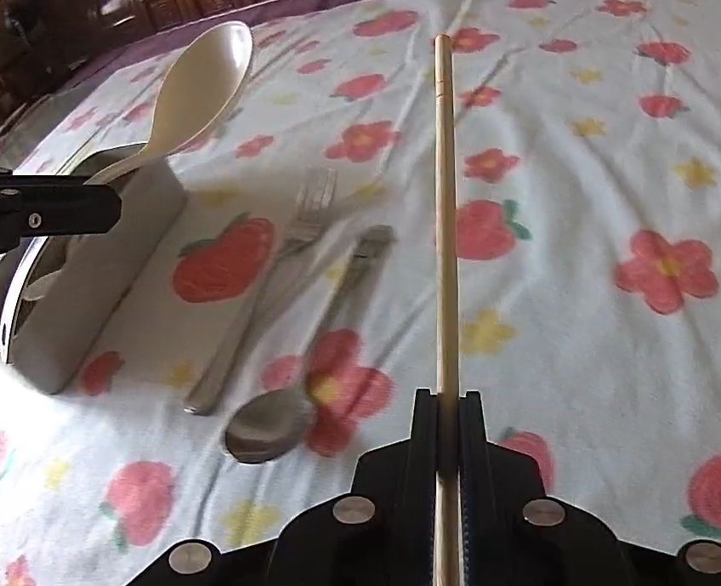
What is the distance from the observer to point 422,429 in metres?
0.107

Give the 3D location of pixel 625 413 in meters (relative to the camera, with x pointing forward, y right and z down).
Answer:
(0.193, 0.108, 0.051)

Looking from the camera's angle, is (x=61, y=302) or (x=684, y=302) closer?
(x=684, y=302)

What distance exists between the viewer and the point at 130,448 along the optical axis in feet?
0.876

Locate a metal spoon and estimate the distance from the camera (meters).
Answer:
(269,426), 0.231 meters

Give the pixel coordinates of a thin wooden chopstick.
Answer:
[444, 234]

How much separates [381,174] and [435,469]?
284 mm

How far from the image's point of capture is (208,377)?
282 millimetres

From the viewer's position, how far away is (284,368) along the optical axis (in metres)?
0.270

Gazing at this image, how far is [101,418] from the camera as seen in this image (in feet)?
0.952

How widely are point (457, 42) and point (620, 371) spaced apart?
39.0cm

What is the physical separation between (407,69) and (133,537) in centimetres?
43.2

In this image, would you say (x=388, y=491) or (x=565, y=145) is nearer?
(x=388, y=491)

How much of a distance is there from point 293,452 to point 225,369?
71 millimetres

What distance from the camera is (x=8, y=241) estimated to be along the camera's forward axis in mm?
145

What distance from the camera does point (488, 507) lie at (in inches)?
3.21

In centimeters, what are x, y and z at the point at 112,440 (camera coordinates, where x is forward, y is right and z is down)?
(27.5, -14.8, 8.5)

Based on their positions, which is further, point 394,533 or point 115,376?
point 115,376

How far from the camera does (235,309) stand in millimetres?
311

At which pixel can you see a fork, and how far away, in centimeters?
[239,335], 29.6 centimeters
